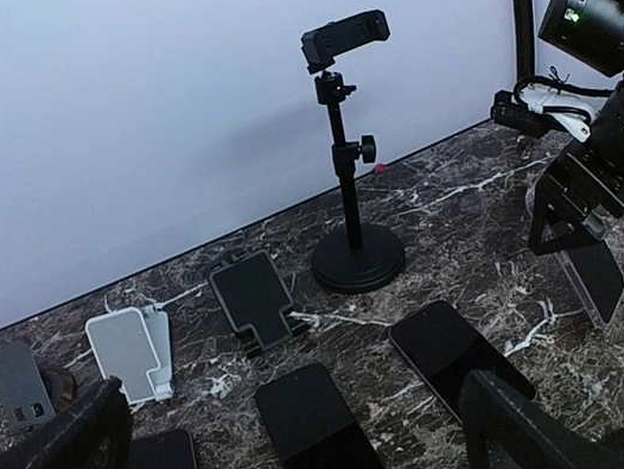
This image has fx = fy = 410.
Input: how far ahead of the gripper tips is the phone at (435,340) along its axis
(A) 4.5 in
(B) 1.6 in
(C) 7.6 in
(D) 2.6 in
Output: C
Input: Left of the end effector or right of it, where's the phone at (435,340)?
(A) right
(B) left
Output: A
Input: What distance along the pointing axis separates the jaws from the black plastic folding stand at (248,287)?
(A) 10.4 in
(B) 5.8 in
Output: A
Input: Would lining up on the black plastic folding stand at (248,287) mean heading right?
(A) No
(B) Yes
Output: A
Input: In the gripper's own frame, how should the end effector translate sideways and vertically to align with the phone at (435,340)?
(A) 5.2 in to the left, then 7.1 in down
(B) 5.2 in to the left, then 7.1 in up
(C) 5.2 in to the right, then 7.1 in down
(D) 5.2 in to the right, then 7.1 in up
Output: C
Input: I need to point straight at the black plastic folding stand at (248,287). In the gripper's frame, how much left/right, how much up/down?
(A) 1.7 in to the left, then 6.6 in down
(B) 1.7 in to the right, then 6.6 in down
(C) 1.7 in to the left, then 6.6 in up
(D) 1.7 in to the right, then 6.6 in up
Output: A
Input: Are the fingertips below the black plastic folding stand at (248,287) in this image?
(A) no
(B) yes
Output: B
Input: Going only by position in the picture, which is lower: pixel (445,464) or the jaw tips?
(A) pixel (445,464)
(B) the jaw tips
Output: A
